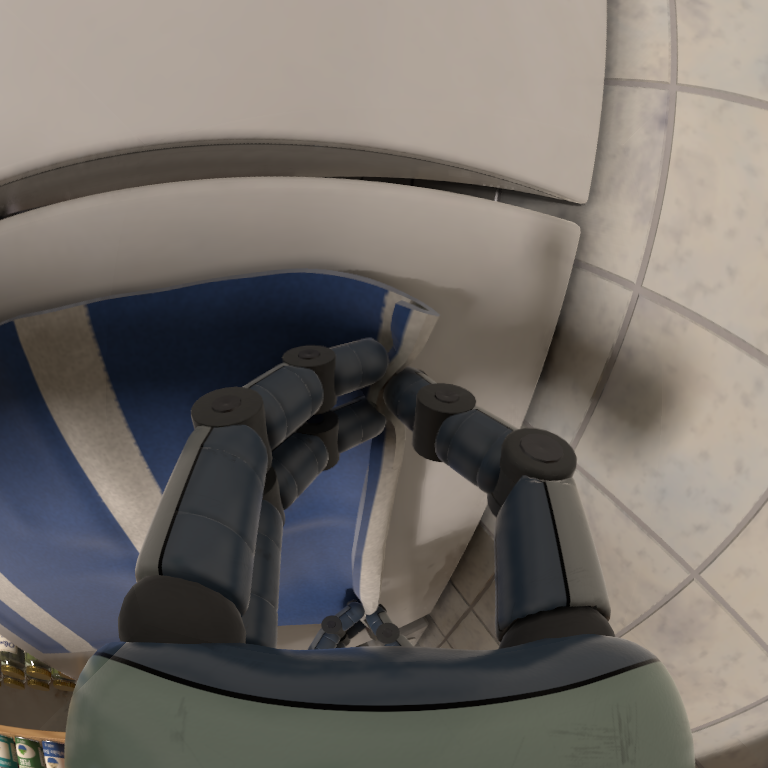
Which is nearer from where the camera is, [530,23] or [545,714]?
[545,714]

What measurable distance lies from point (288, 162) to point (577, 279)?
239 millimetres

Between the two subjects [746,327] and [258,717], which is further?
[746,327]

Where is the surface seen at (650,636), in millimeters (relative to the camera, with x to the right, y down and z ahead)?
(226, 214, 184)

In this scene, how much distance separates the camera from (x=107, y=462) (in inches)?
5.01

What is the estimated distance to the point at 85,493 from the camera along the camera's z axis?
12.9 cm

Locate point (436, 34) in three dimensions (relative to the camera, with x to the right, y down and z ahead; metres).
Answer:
(0.024, -0.157, 0.102)

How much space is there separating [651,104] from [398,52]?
0.590 ft

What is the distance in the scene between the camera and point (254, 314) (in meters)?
0.136

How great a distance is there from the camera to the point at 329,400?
10.6 centimetres

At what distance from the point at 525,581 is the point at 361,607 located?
0.773 feet

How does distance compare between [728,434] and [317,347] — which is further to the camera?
[728,434]

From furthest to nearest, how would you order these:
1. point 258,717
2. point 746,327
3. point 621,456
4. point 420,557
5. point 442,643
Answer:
1. point 442,643
2. point 420,557
3. point 621,456
4. point 746,327
5. point 258,717

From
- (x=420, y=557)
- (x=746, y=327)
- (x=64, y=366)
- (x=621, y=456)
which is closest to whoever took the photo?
(x=64, y=366)

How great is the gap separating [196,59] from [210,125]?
29 millimetres

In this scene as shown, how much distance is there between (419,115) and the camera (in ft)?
0.406

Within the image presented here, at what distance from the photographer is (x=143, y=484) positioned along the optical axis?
144mm

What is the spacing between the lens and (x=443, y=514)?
12.42 inches

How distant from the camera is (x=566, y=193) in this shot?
0.186m

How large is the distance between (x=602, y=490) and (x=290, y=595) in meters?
0.272

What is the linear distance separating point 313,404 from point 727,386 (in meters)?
0.232

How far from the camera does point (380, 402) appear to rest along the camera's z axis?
124 mm

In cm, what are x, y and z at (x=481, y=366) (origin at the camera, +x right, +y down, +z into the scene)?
(6.4, -1.2, 22.8)
